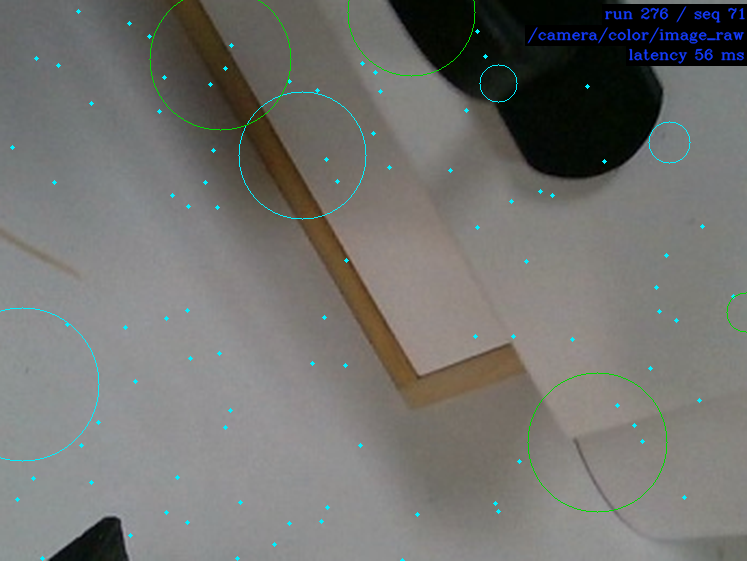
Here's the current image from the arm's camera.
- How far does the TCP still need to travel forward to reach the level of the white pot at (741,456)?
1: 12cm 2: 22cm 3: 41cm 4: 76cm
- 2
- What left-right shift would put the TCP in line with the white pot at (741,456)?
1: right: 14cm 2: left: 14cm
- 1
